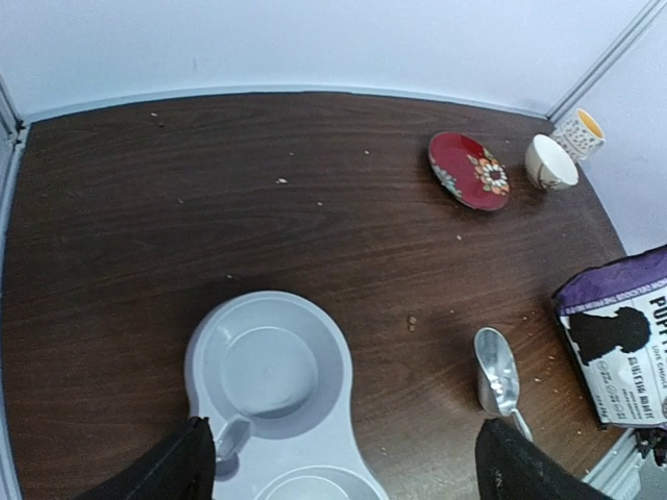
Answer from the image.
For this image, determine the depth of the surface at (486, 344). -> 342 mm
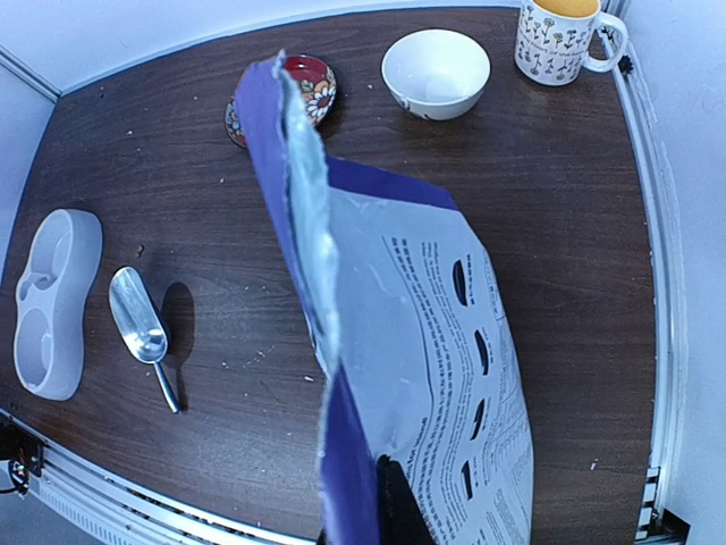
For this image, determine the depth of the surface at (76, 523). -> 392 mm
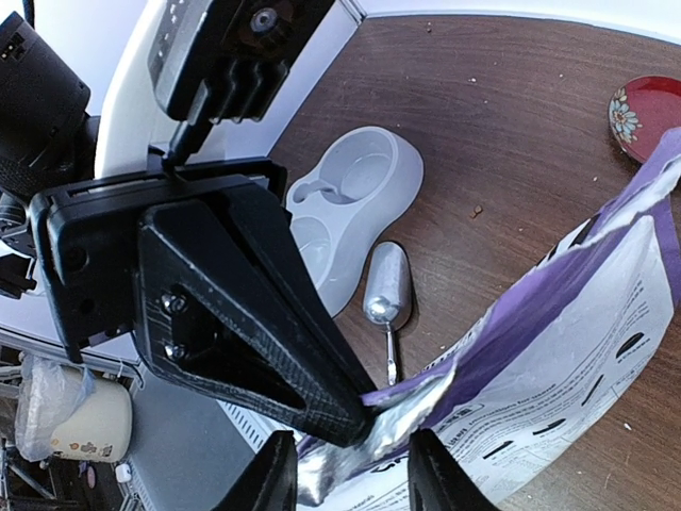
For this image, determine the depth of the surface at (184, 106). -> 79 mm
